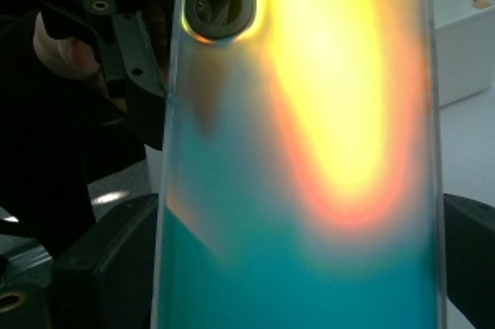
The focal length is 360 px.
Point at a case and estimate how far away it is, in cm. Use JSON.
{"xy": [303, 230], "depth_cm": 7.7}
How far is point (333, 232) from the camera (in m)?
0.077
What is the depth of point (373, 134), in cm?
8.1
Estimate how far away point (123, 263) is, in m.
0.066
